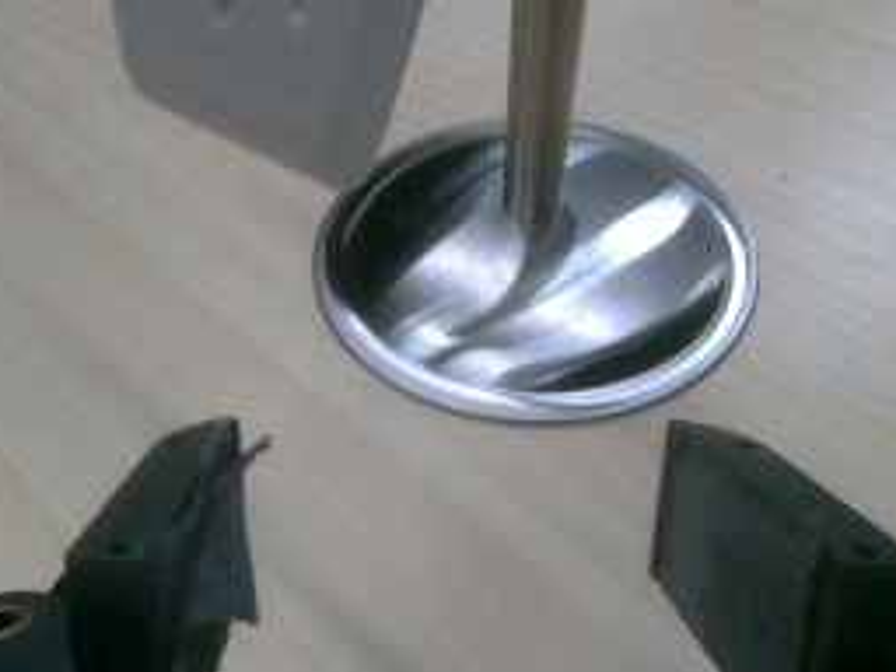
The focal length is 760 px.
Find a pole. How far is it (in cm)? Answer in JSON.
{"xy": [540, 106], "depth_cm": 21.5}
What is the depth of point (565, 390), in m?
0.222
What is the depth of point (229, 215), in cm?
28.3
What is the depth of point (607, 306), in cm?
23.9
